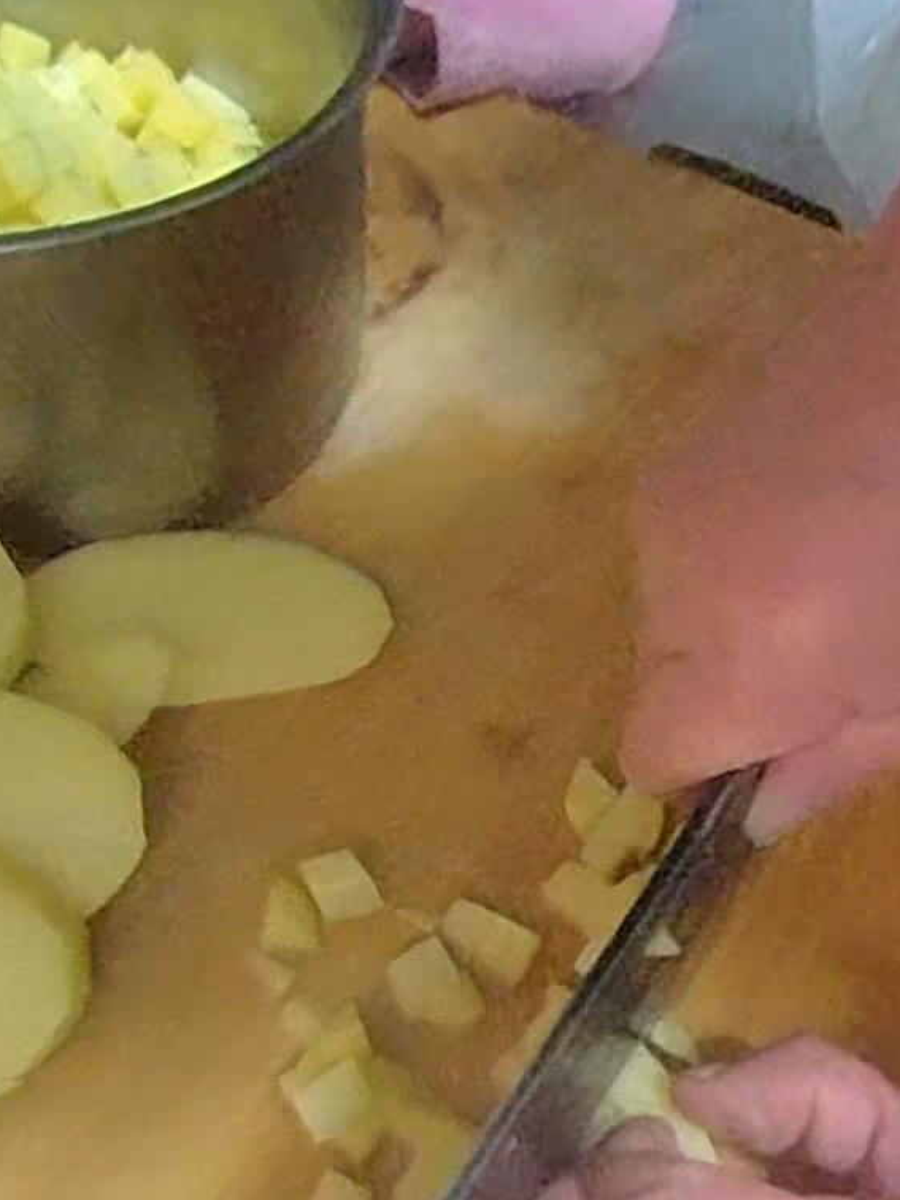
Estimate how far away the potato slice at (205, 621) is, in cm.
29.9
